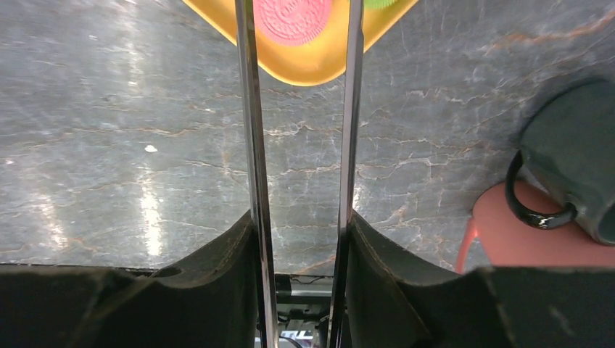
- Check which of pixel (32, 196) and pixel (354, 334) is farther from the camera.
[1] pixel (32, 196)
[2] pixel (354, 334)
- 1
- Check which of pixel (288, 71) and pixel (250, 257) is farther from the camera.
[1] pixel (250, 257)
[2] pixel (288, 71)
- 2
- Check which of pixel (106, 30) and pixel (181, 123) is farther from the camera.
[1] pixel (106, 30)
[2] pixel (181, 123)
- 2
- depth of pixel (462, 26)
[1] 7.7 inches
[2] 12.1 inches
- 1
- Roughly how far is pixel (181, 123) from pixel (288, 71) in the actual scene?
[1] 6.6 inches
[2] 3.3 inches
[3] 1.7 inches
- 2
